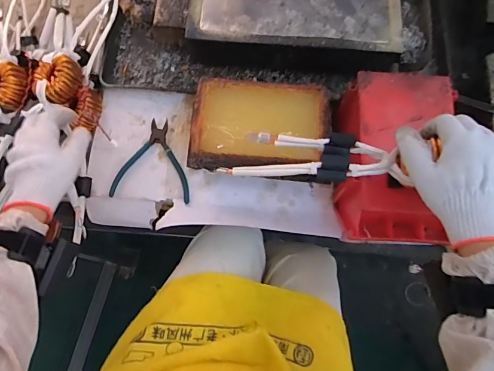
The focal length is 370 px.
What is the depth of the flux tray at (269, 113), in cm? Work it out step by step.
Edges: (190, 121), (331, 130)
Actual span across the view ≈ 22.2 cm
Span in the image = √((331 - 190)² + (130 - 121)²) = 141 px
Distance = focal length × actual span / span in the image = 370 × 22.2 / 141 = 58.3 cm
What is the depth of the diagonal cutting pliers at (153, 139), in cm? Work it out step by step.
Edges: (167, 120), (109, 196)
Actual span across the view ≈ 15.3 cm
Span in the image = √((167 - 109)² + (196 - 120)²) = 96 px
Distance = focal length × actual span / span in the image = 370 × 15.3 / 96 = 59.0 cm
